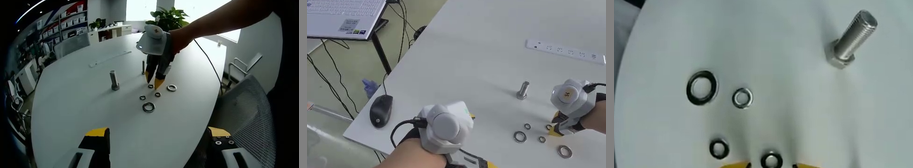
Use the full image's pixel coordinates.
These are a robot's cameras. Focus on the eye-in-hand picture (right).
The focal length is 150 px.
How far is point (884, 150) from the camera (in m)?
0.120
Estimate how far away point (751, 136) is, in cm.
12.7
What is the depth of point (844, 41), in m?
0.114
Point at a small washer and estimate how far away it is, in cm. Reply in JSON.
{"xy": [772, 161], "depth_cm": 12.2}
